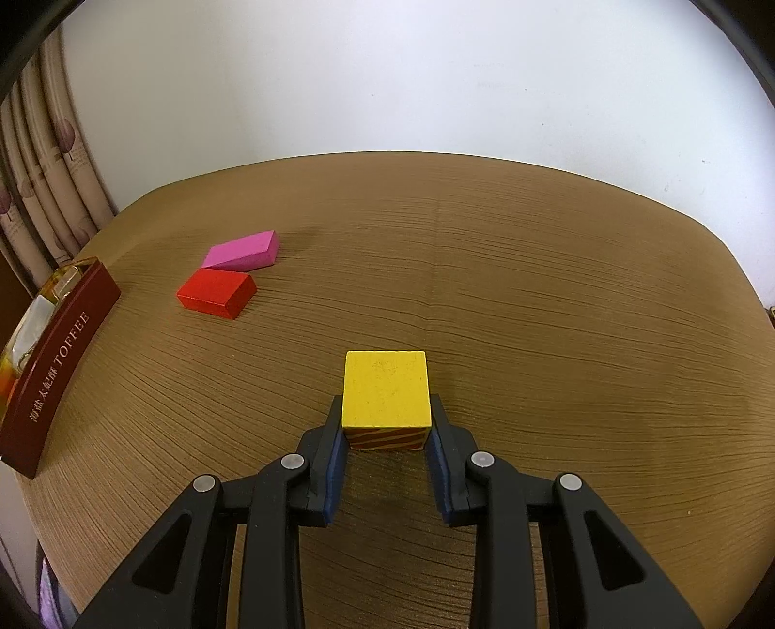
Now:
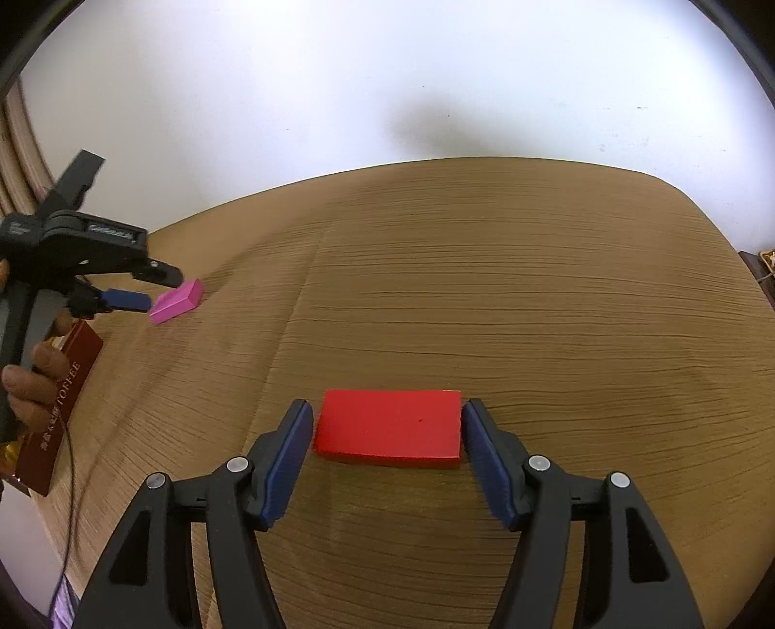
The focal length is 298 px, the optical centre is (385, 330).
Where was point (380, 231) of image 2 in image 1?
[501, 226]
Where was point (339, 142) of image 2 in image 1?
[429, 122]
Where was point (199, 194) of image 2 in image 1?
[248, 146]
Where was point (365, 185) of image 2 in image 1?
[466, 173]
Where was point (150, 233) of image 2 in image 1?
[176, 181]
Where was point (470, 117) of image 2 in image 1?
[564, 132]
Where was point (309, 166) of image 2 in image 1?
[389, 139]
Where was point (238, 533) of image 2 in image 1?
on the gripper
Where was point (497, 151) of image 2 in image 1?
[580, 169]
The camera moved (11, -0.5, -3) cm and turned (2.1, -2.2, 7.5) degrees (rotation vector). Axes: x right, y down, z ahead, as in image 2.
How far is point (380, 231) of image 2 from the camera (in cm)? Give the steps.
Same point in image 1: (501, 226)
Lens distortion: too large to triangulate
Depth by eye ≈ 27.9 cm
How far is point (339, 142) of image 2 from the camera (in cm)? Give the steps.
Same point in image 1: (429, 122)
Lens distortion: too large to triangulate
Depth by eye ≈ 39.1 cm
